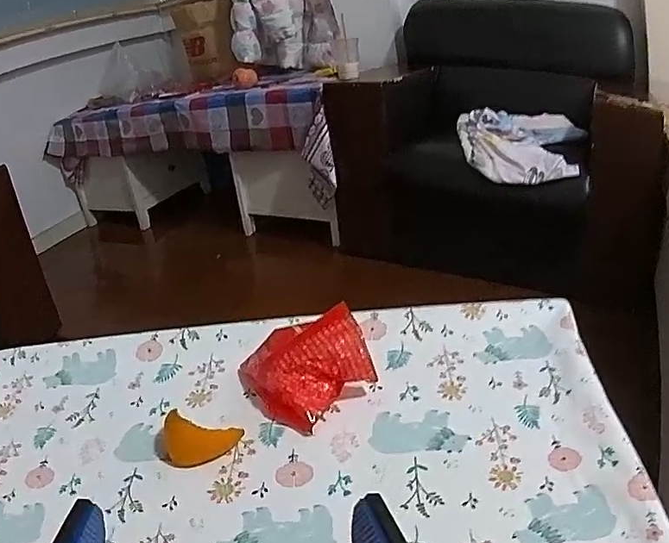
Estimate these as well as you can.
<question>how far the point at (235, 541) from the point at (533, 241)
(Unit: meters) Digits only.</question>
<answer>1.20</answer>
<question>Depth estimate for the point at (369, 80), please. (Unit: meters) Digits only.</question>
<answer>1.35</answer>
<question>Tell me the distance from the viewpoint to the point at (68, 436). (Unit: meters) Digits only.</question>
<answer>0.34</answer>
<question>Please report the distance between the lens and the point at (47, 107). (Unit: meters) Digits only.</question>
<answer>1.95</answer>
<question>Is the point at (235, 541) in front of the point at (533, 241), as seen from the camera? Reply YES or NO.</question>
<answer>YES</answer>
